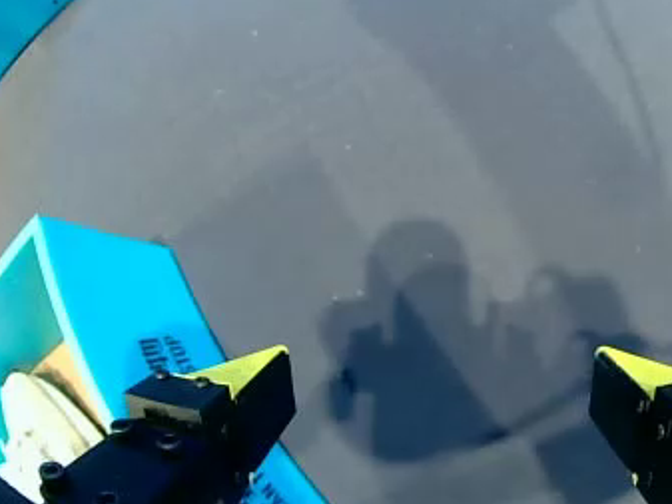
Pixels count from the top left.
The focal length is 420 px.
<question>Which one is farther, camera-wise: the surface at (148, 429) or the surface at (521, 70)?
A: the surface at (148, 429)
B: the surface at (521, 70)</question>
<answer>B: the surface at (521, 70)</answer>
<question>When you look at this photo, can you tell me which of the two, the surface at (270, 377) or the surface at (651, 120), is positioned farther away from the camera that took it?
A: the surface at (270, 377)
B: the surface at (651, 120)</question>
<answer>B: the surface at (651, 120)</answer>
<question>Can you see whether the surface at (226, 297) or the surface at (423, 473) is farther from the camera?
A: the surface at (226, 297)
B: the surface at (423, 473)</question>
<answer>A: the surface at (226, 297)</answer>
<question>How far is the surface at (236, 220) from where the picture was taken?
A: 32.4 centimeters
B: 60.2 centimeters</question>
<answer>A: 32.4 centimeters</answer>
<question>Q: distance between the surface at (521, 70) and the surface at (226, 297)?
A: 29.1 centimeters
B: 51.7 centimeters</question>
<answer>A: 29.1 centimeters</answer>
